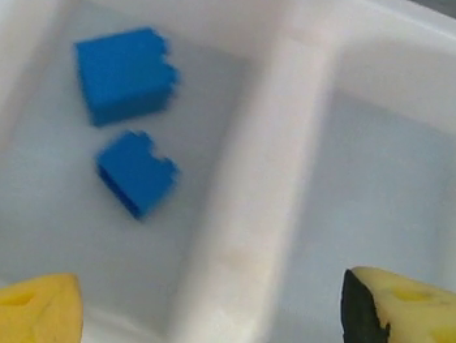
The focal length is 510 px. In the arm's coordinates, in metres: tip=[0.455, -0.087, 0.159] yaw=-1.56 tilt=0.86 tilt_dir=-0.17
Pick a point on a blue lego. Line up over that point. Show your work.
Blue lego: pixel (140, 178)
Spot straight below the gripper: (145, 307)
Error right in the image ≈ -0.006 m
Error up in the image ≈ 0.050 m
Image right, in the arm's axes = (cos(yaw), sin(yaw)) = (cos(-1.56), sin(-1.56)) = (0.011, -1.000)
Image up, in the arm's axes = (-sin(yaw), cos(yaw)) = (1.000, 0.011)
Move = error right * image right + error up * image up = -0.006 * (0.011, -1.000) + 0.050 * (1.000, 0.011) = (0.050, 0.007) m
New position = tip + move = (0.455, -0.087) + (0.050, 0.007) = (0.505, -0.080) m
Length of the move = sqrt(0.050^2 + 0.007^2) = 0.050 m
Lined up to begin with (within 0.02 m)? 0.050 >= 0.02, so no
